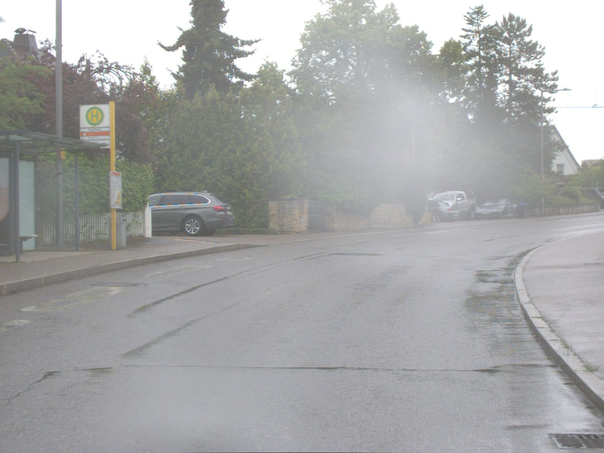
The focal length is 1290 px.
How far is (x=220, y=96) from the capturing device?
48525mm

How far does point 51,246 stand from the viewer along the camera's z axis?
94.2ft

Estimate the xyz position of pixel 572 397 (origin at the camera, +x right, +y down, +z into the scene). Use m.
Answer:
(2.10, 1.32, 10.07)

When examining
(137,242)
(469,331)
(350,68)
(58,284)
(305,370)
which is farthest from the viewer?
(350,68)

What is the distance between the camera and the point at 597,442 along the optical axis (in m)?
8.34

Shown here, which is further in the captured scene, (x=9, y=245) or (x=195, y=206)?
(x=195, y=206)

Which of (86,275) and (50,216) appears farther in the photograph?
(50,216)

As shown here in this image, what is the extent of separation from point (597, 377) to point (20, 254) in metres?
17.4

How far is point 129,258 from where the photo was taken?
2495 cm

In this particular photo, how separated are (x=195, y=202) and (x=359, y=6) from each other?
50.4ft

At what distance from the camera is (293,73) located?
5714cm

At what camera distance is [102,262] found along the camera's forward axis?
2367cm

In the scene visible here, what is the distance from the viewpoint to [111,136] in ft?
96.8

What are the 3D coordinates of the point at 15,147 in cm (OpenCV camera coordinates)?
(-591, -163, 2659)

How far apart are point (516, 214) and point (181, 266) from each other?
54678 millimetres

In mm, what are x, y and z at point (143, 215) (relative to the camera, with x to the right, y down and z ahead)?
(-4284, -303, 34843)

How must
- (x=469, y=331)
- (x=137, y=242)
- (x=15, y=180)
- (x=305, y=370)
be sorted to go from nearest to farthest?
(x=305, y=370), (x=469, y=331), (x=15, y=180), (x=137, y=242)

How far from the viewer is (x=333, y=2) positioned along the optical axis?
56.8m

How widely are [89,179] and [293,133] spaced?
1750 cm

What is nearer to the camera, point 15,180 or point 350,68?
point 15,180

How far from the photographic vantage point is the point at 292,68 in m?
57.1

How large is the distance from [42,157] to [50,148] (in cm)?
27

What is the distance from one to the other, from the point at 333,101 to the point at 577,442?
47.3m
